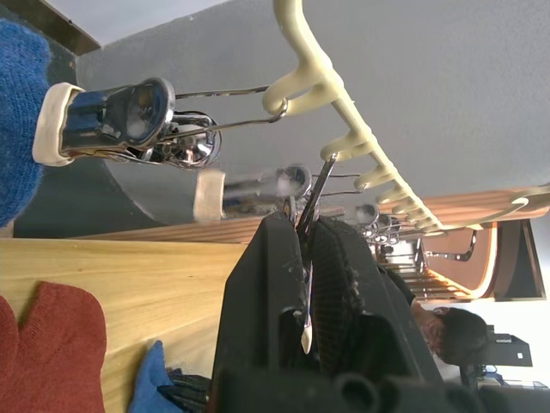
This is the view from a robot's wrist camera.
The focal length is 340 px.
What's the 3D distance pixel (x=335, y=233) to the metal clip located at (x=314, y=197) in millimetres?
29 mm
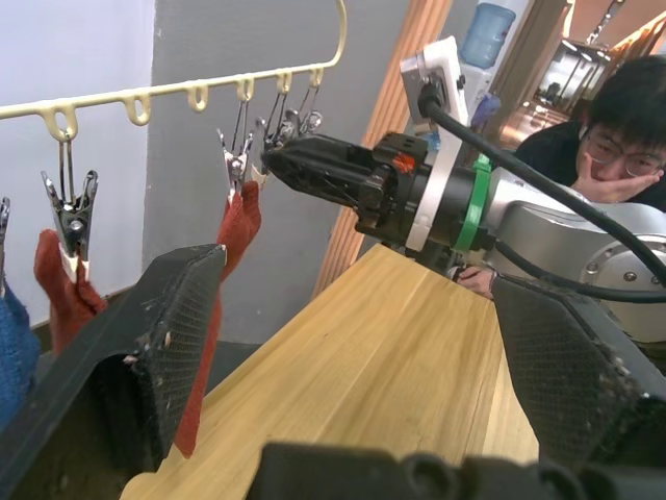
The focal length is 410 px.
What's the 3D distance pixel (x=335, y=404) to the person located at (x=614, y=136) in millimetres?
638 mm
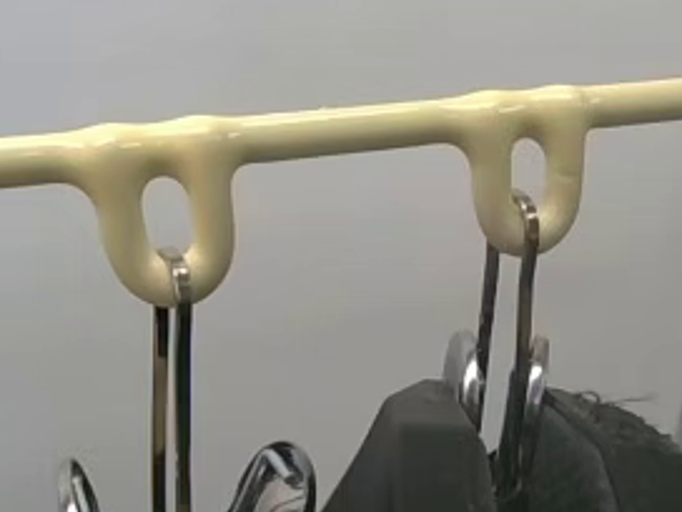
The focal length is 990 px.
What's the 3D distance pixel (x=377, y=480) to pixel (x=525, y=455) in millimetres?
20 mm
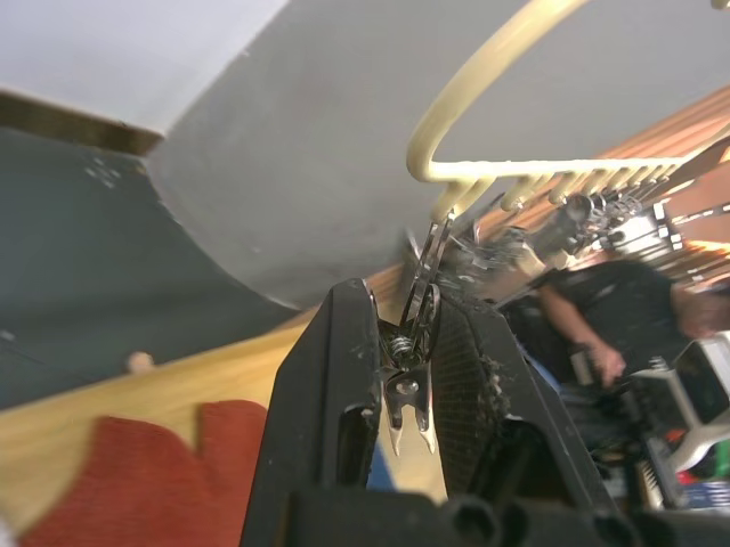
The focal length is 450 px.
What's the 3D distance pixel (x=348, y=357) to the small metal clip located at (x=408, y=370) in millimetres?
33 mm
